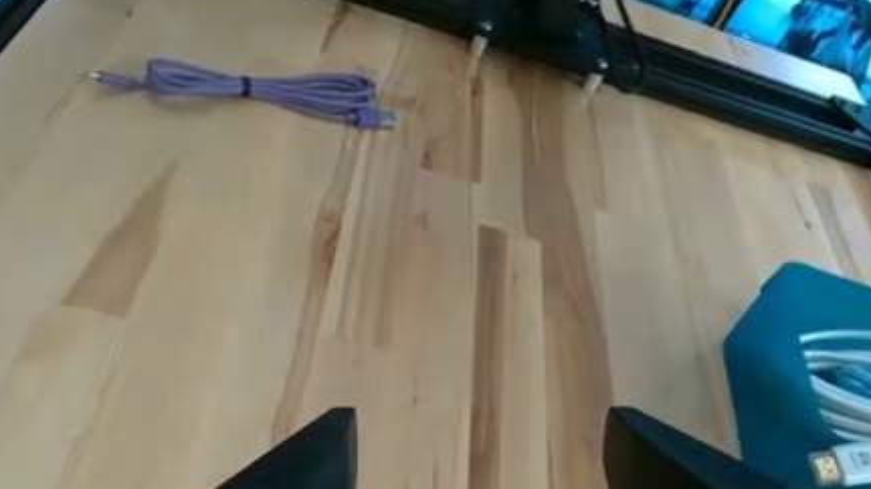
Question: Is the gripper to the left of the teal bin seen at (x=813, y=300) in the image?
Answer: Yes

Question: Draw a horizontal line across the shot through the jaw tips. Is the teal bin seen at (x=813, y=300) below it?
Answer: No

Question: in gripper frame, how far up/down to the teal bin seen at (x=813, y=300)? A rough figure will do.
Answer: Down by 3 inches

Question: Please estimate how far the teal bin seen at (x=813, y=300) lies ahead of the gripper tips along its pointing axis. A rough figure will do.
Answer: Approx. 11 inches

